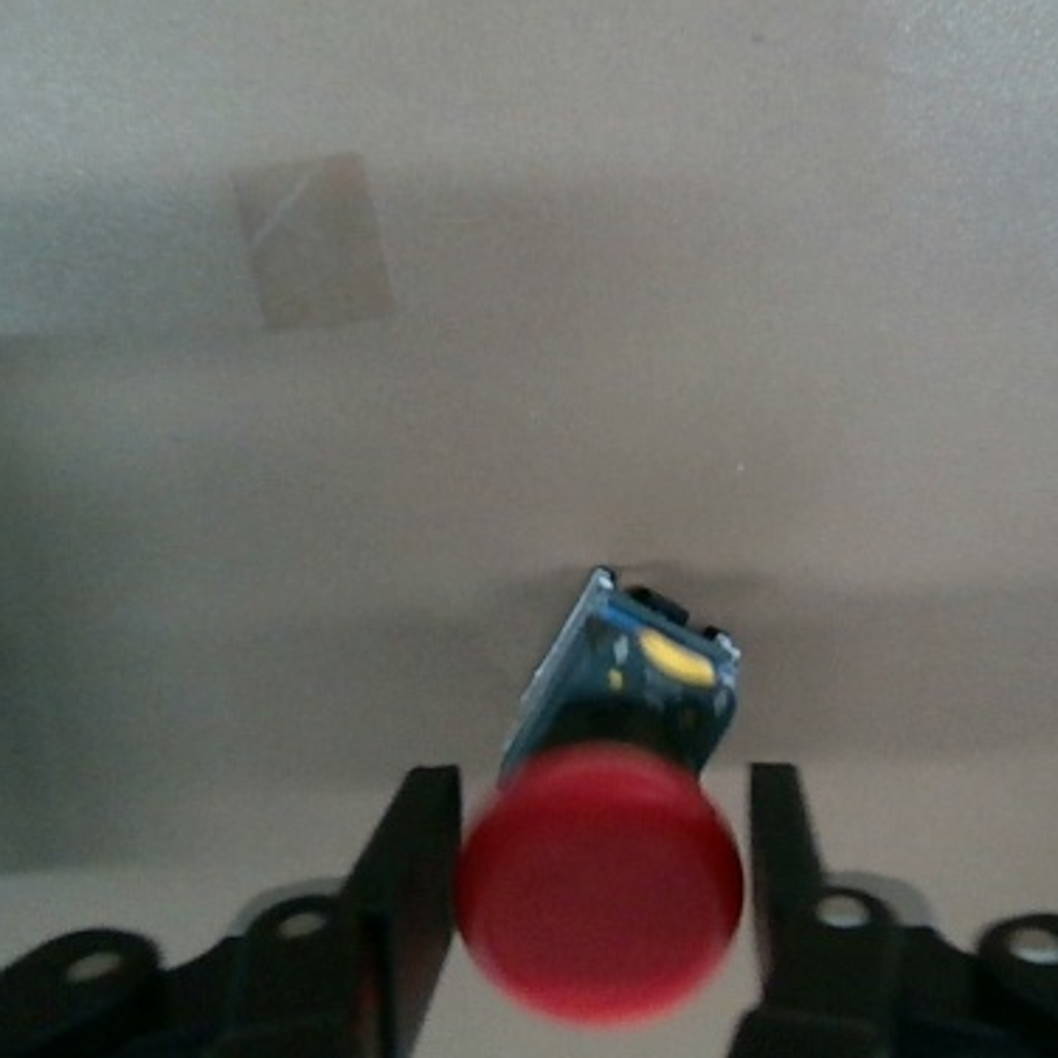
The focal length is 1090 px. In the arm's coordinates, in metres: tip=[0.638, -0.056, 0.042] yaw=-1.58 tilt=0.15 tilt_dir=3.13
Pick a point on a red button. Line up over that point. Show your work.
Red button: pixel (597, 890)
Where the gripper would land: (604, 826)
Offset right in the picture ≈ 0.001 m
Offset up in the picture ≈ 0.006 m, ignoring height (the point only appears below the landing spot because of the viewpoint)
Picture right, in the arm's axes = (cos(yaw), sin(yaw)) = (cos(-1.58), sin(-1.58)) = (-0.009, -1.000)
Picture up, in the arm's axes = (-sin(yaw), cos(yaw)) = (1.000, -0.009)
Move = offset right × picture right + offset up × picture up = 0.001 × (-0.009, -1.000) + 0.006 × (1.000, -0.009) = (0.006, -0.001) m
Target = tip + move = (0.638, -0.056) + (0.006, -0.001) = (0.644, -0.057) m
Length of the move = √(0.006² + (-0.001)²) = 0.006 m
Lined up to begin with (within 0.02 m)? 0.006 < 0.02, so yes
